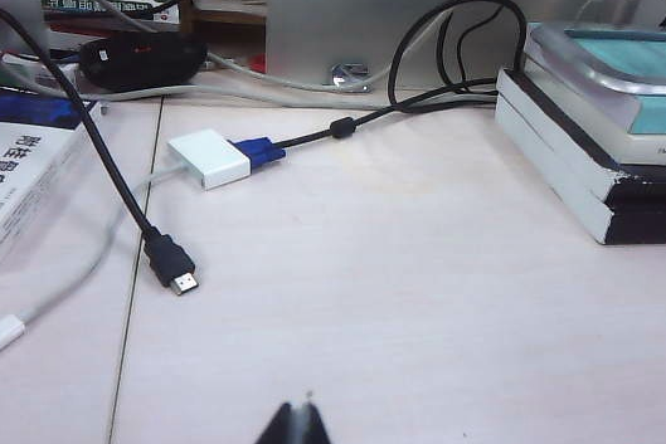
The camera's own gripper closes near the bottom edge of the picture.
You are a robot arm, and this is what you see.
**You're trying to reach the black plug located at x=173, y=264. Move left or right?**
Left

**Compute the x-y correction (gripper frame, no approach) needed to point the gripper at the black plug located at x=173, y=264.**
Left: 0.098 metres; down: 0.119 metres

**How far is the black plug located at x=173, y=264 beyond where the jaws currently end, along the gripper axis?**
About 0.208 metres

